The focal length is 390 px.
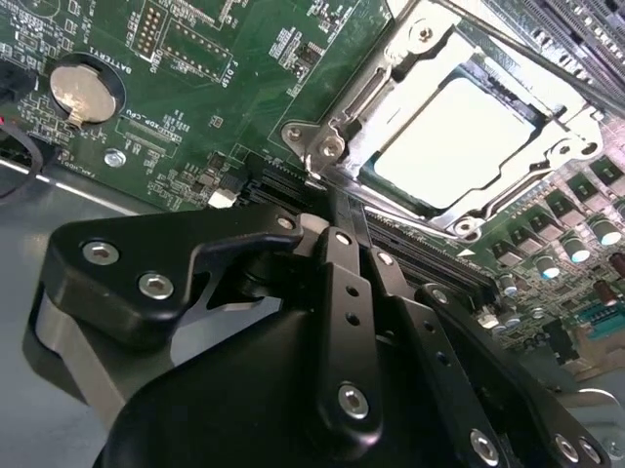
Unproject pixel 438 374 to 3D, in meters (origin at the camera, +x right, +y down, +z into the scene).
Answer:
(0.026, 0.029, 0.077)

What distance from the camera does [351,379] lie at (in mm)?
66

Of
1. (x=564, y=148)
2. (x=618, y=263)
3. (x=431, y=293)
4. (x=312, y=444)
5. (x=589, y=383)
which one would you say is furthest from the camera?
(x=589, y=383)

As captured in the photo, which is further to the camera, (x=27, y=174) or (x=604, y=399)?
(x=604, y=399)

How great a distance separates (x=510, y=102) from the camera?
0.129 meters

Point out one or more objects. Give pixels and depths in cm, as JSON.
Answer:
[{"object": "green motherboard", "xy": [216, 97], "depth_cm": 13.2}, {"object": "silvery-grey cpu", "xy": [458, 139], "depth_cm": 13.4}]

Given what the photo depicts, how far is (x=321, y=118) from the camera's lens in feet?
0.452

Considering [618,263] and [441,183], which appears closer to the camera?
[441,183]

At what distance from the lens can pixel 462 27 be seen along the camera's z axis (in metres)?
0.112

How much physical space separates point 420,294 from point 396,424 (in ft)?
0.173

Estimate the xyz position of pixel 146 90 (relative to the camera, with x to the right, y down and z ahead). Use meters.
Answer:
(-0.056, -0.048, 0.130)

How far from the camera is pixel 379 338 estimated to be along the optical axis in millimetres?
94

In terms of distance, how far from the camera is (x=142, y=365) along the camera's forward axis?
0.068 m

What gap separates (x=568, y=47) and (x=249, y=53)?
9.9cm

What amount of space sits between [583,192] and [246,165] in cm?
13.7

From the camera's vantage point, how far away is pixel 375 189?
0.154m

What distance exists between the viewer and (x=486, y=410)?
9.4 centimetres

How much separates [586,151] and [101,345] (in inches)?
6.73
